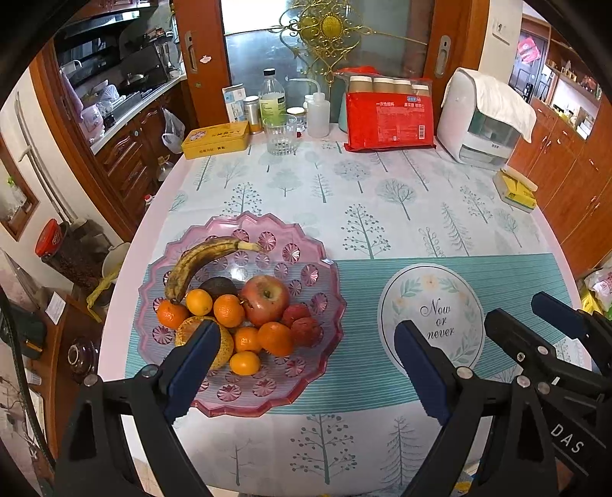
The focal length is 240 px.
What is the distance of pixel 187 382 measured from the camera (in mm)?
75

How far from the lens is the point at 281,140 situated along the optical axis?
1.718 ft

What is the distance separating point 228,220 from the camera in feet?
1.120

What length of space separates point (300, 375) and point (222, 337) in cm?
9.7

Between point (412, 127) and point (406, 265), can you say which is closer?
point (406, 265)

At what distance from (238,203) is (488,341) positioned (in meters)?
0.536

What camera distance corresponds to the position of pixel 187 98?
1.545m

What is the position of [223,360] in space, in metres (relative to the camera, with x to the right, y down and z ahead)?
(-0.094, 0.116, 0.243)

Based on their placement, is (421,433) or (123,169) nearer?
(421,433)

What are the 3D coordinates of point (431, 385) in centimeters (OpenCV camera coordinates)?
(4.8, 4.7, 7.0)

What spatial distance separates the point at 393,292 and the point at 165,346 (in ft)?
1.116

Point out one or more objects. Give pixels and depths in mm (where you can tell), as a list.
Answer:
- pink translucent plate [306, 245]: 317 mm
- long curved banana [203, 260]: 306 mm
- dark avocado [218, 287]: 293 mm
- table [383, 184]: 487 mm
- round red apple [266, 300]: 278 mm
- rough-skinned yellow pear [226, 346]

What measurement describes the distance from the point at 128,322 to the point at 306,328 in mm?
316

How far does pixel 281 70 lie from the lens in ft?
1.764

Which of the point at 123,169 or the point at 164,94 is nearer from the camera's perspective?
the point at 123,169

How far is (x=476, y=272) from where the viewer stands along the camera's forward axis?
14.21 inches

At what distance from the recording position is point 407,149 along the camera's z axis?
1.905 ft

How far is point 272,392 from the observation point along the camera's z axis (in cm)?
22.2
